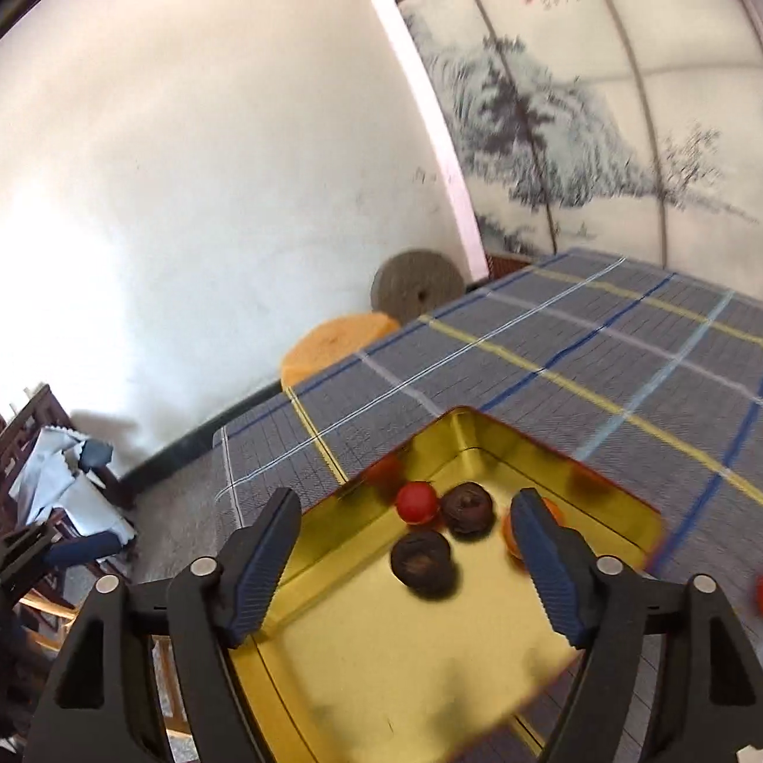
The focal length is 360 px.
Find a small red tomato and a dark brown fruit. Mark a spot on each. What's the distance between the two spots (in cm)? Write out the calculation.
Small red tomato: at (418, 504), depth ≈ 23.9 cm
Dark brown fruit: at (467, 509), depth ≈ 23.0 cm
Difference across the image ≈ 3.2 cm
Depth difference = 23.9 - 23.0 = 0.9 cm
Total distance = √(difference across the image² + depth difference²) = √(3.2² + 0.9²) = 3.3 cm
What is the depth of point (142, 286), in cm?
119.7
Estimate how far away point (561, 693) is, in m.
0.13
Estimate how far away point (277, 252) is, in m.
1.41
